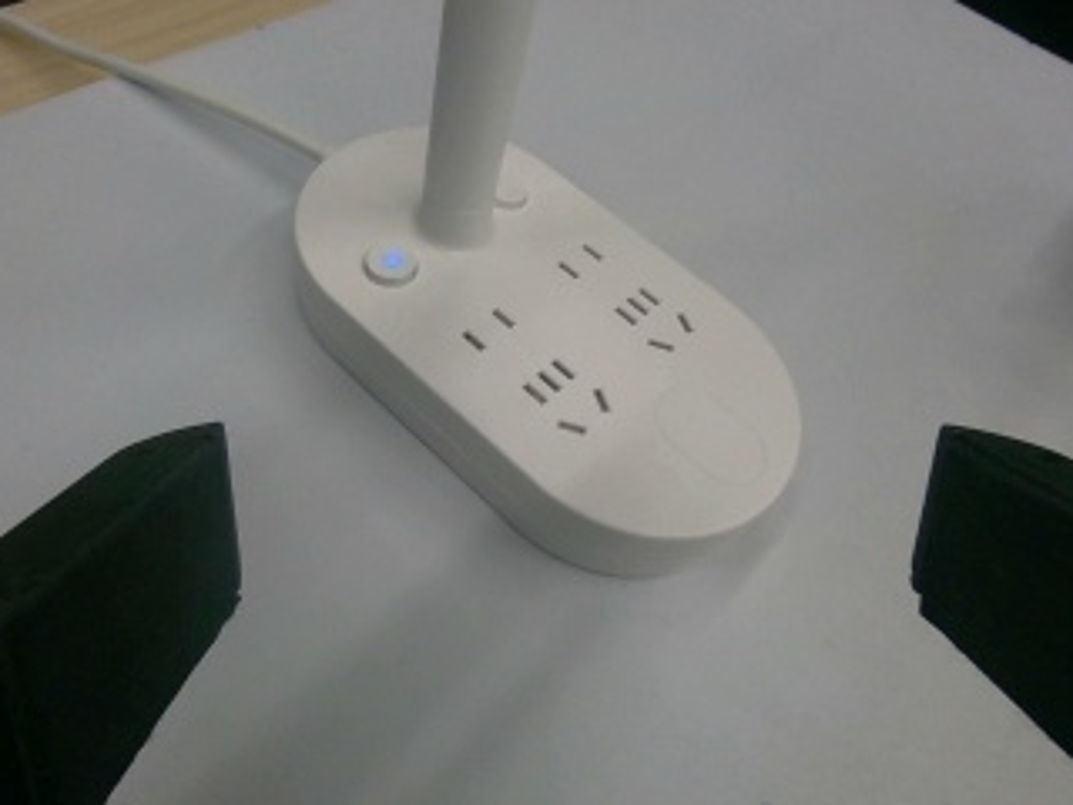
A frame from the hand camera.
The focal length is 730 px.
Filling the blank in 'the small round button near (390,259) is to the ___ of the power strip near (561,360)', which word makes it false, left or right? Right
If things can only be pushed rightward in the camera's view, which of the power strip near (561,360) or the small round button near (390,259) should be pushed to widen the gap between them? The power strip
